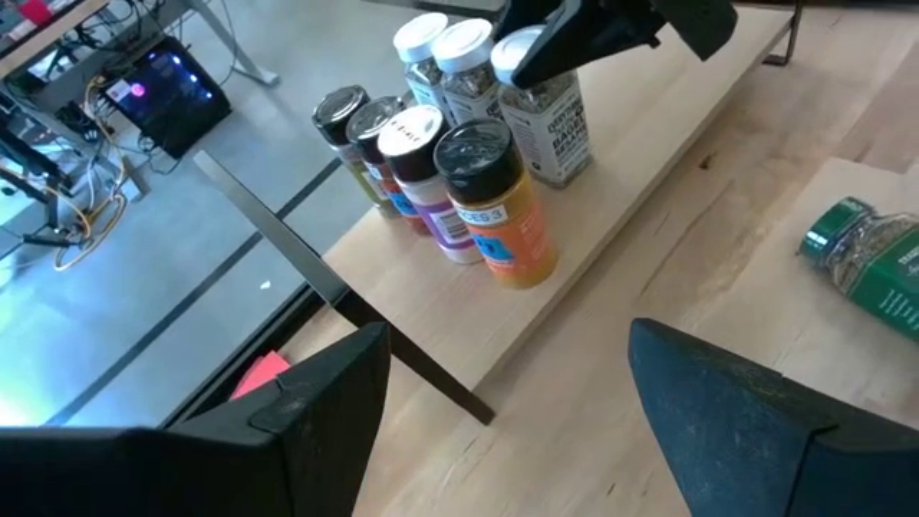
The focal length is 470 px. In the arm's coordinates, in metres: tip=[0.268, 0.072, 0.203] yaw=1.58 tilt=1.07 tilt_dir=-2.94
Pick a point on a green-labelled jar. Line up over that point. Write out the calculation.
Green-labelled jar: pixel (859, 243)
Going straight down, the gripper lands at: (605, 516)
Error right in the image: about 0.168 m
Error up in the image: about 0.116 m
Image right, in the arm's axes = (cos(yaw), sin(yaw)) = (cos(1.58), sin(1.58)) = (-0.009, 1.000)
Image up, in the arm's axes = (-sin(yaw), cos(yaw)) = (-1.000, -0.009)
Move = error right * image right + error up * image up = 0.168 * (-0.009, 1.000) + 0.116 * (-1.000, -0.009) = (-0.118, 0.167) m
Goal = tip + move = (0.268, 0.072) + (-0.118, 0.167) = (0.150, 0.239) m
Distance to move = sqrt((-0.118)^2 + 0.167^2) = 0.204 m
Lined up before moving (within 0.02 m)? 0.204 >= 0.02, so no
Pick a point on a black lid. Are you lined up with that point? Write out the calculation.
Black lid: pixel (477, 158)
Going straight down, the gripper lands at: (605, 516)
Error right in the image: about -0.020 m
Error up in the image: about 0.135 m
Image right, in the arm's axes = (cos(yaw), sin(yaw)) = (cos(1.58), sin(1.58)) = (-0.009, 1.000)
Image up, in the arm's axes = (-sin(yaw), cos(yaw)) = (-1.000, -0.009)
Move = error right * image right + error up * image up = -0.020 * (-0.009, 1.000) + 0.135 * (-1.000, -0.009) = (-0.135, -0.021) m
Goal = tip + move = (0.268, 0.072) + (-0.135, -0.021) = (0.133, 0.051) m
Distance to move = sqrt((-0.135)^2 + (-0.021)^2) = 0.137 m
Lined up (within 0.02 m)? 0.137 >= 0.02, so no
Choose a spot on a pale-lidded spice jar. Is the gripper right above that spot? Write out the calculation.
Pale-lidded spice jar: pixel (540, 108)
Going straight down, the gripper lands at: (605, 516)
Error right in the image: about 0.015 m, ignoring height (the point only appears left of the landing spot because of the viewpoint)
Error up in the image: about 0.201 m
Image right, in the arm's axes = (cos(yaw), sin(yaw)) = (cos(1.58), sin(1.58)) = (-0.009, 1.000)
Image up, in the arm's axes = (-sin(yaw), cos(yaw)) = (-1.000, -0.009)
Move = error right * image right + error up * image up = 0.015 * (-0.009, 1.000) + 0.201 * (-1.000, -0.009) = (-0.201, 0.013) m
Goal = tip + move = (0.268, 0.072) + (-0.201, 0.013) = (0.067, 0.085) m
Distance to move = sqrt((-0.201)^2 + 0.013^2) = 0.201 m
Lined up (within 0.02 m)? 0.201 >= 0.02, so no
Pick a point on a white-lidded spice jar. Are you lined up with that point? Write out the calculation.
White-lidded spice jar: pixel (412, 38)
Going straight down, the gripper lands at: (605, 516)
Error right in the image: about -0.064 m
Error up in the image: about 0.289 m
Image right, in the arm's axes = (cos(yaw), sin(yaw)) = (cos(1.58), sin(1.58)) = (-0.009, 1.000)
Image up, in the arm's axes = (-sin(yaw), cos(yaw)) = (-1.000, -0.009)
Move = error right * image right + error up * image up = -0.064 * (-0.009, 1.000) + 0.289 * (-1.000, -0.009) = (-0.288, -0.067) m
Goal = tip + move = (0.268, 0.072) + (-0.288, -0.067) = (-0.020, 0.005) m
Distance to move = sqrt((-0.288)^2 + (-0.067)^2) = 0.296 m
Lined up (within 0.02 m)? 0.296 >= 0.02, so no
